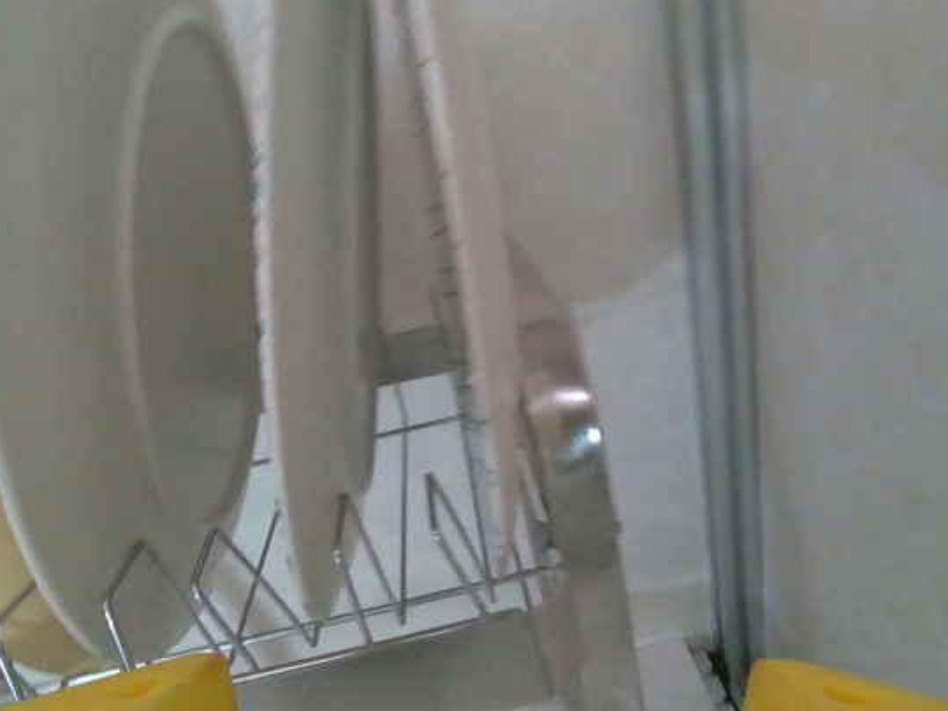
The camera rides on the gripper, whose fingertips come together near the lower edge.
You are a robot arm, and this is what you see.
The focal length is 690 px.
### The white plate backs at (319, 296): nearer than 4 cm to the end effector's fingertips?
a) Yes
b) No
b

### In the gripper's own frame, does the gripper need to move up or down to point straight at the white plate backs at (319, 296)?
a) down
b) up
b

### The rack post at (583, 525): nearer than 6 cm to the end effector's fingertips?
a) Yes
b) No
b

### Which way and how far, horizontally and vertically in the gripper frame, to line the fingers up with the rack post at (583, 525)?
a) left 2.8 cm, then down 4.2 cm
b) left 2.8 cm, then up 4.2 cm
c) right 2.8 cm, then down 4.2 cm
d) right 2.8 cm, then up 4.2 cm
c

